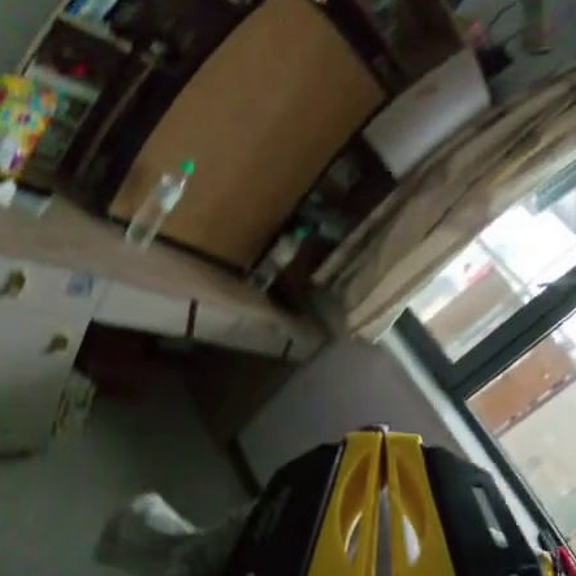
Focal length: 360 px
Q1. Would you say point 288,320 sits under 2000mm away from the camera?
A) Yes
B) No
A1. A

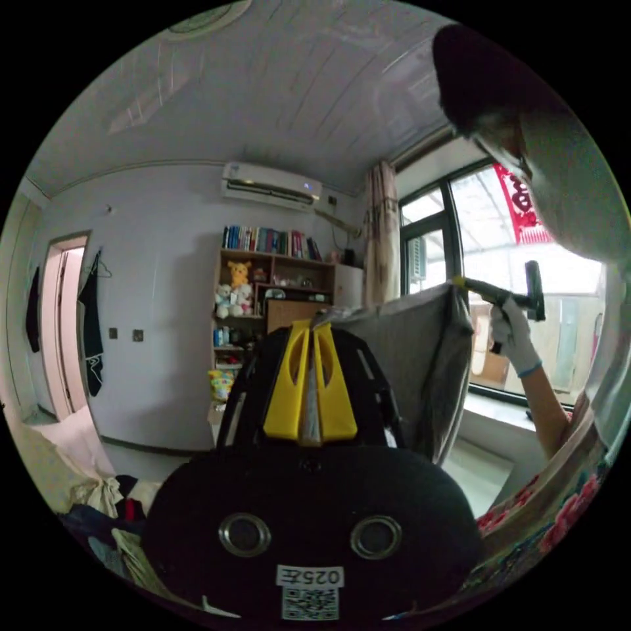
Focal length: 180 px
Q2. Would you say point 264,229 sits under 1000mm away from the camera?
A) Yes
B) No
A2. B

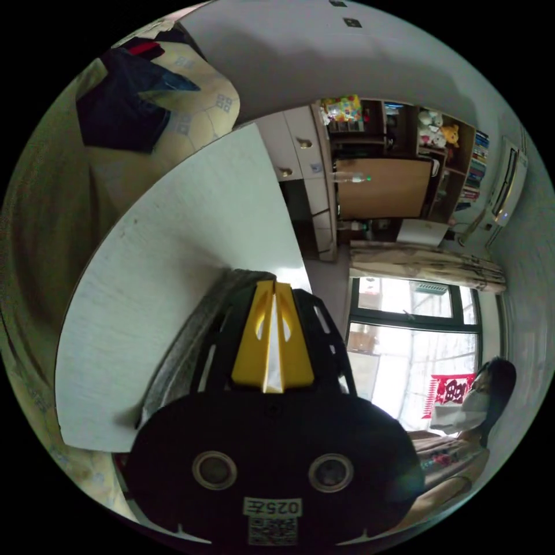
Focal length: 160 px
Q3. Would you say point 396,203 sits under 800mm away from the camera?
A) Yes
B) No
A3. B

